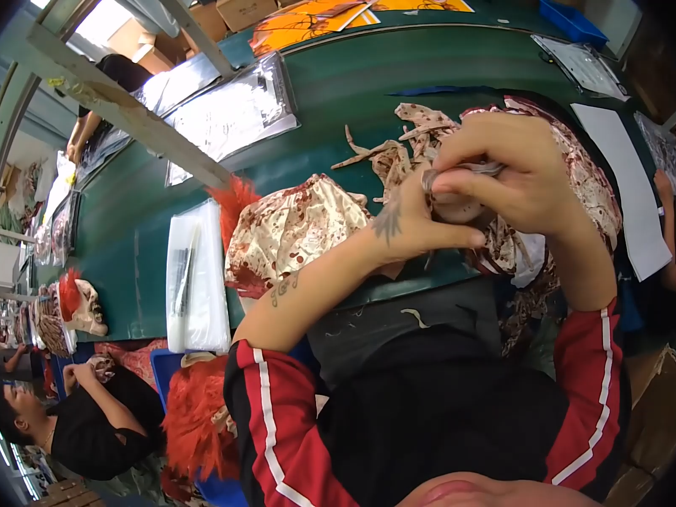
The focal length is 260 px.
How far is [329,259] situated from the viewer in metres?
0.29

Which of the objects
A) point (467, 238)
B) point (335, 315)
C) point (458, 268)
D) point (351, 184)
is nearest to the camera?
point (467, 238)

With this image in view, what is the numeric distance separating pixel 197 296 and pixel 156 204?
316 millimetres

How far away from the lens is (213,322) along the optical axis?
1.626 feet

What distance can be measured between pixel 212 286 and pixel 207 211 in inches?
6.75

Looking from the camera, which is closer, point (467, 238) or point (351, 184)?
point (467, 238)

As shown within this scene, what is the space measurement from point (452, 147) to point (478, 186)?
32 millimetres

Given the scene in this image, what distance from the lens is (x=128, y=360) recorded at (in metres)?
0.73

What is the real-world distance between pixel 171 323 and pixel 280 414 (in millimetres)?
420

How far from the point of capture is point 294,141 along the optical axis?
21.73 inches

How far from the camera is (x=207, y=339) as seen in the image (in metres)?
0.50

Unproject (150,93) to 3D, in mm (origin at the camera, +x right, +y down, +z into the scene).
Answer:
(-829, -730, 768)

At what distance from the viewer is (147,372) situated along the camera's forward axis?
2.255 ft

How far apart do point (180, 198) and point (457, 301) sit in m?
0.71

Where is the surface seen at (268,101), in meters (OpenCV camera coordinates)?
(-0.171, -0.380, 0.553)

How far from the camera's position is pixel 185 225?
53.5 cm

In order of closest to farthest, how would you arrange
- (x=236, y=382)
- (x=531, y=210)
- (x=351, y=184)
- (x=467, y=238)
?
(x=531, y=210)
(x=467, y=238)
(x=236, y=382)
(x=351, y=184)

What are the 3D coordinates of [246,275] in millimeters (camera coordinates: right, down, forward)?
(-155, 36, 419)

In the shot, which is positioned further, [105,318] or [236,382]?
[105,318]

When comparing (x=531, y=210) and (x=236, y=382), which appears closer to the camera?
(x=531, y=210)

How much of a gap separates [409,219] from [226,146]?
552 mm

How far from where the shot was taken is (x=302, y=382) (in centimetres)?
30.3

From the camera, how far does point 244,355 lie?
0.966 feet
